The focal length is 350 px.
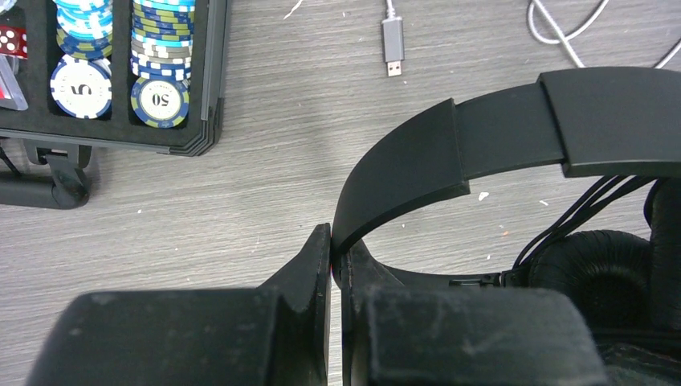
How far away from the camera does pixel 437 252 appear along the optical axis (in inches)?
13.35

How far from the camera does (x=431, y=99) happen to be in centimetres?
31.5

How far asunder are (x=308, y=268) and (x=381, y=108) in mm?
242

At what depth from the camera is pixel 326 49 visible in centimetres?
30.0

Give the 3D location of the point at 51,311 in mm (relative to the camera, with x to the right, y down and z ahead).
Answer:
(-260, 105, 310)

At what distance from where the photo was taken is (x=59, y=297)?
308 millimetres

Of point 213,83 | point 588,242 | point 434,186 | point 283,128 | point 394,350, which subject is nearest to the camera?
point 394,350

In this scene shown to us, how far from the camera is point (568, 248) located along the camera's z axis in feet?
0.545

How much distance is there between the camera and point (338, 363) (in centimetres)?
34.4

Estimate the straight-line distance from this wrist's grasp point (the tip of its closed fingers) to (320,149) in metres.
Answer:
0.174

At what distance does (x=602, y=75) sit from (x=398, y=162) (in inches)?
1.86

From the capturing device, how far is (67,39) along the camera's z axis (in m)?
0.234

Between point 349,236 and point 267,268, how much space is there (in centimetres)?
24.3

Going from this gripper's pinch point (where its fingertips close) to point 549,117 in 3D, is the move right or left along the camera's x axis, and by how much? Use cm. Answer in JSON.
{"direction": "right", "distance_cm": 4.6}

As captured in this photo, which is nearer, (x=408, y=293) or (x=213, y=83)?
(x=408, y=293)

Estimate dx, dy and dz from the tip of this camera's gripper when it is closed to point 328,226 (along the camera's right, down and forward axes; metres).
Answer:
(-0.002, -0.005, -0.003)

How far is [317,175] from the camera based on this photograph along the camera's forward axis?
1.036 feet

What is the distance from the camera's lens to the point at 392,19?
0.292 meters

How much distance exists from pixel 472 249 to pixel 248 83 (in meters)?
0.262

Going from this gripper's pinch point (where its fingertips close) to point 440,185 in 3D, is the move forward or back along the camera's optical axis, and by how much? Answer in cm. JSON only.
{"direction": "back", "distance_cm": 7.4}

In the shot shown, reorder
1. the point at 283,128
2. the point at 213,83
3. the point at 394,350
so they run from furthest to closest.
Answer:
1. the point at 283,128
2. the point at 213,83
3. the point at 394,350

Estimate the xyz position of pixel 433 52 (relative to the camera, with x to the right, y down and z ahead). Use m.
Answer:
(0.083, -0.127, 0.309)

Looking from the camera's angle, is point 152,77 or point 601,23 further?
point 601,23

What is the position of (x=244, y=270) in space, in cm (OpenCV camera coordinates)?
(-8.9, 7.0, 32.2)

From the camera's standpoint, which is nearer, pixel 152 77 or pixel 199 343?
pixel 199 343

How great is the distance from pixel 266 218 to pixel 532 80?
27.9 cm

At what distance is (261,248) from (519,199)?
0.831ft
